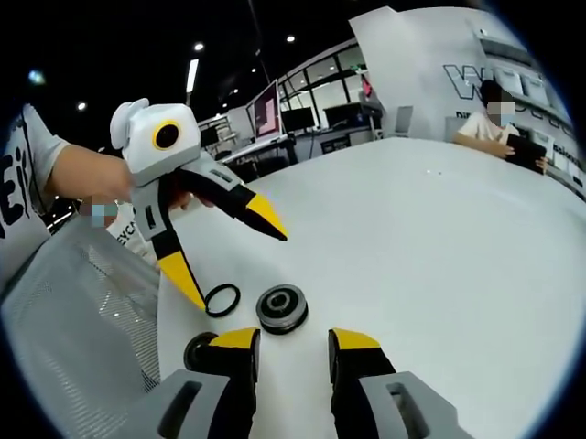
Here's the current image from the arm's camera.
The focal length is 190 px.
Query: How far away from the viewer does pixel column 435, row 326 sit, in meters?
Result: 0.105 meters.
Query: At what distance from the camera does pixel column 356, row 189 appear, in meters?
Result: 0.348 meters.
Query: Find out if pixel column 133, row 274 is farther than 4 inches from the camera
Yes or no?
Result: Yes.
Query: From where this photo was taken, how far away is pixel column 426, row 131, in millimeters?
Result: 1392 millimeters.
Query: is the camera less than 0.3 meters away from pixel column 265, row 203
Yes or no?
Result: Yes.
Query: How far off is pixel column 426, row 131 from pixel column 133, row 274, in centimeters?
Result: 223.2 centimeters.
